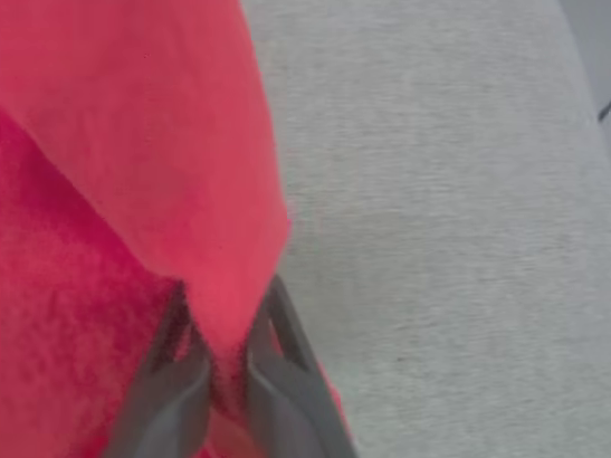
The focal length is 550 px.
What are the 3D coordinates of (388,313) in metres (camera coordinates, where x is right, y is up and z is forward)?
(0.034, -0.035, 0.246)

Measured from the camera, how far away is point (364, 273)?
0.810 feet

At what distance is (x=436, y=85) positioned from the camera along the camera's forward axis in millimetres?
293

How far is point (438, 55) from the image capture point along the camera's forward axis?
0.983 feet

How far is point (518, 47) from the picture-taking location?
31.8 centimetres

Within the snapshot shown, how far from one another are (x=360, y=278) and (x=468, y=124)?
0.345 feet

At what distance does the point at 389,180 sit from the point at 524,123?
0.089 m

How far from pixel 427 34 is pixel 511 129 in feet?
0.216

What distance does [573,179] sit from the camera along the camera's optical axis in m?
0.299

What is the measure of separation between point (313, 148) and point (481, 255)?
9.2 cm

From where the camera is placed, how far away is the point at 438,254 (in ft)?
0.862

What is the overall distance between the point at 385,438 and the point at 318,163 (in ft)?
0.385

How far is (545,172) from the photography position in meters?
0.297

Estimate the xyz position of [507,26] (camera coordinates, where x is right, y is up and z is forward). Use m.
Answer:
(0.111, 0.113, 0.320)

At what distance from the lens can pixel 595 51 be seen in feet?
2.622

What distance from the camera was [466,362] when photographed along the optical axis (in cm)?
25.2

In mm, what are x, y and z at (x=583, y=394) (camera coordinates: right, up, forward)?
(119, -72, 266)

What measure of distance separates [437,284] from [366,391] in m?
0.058
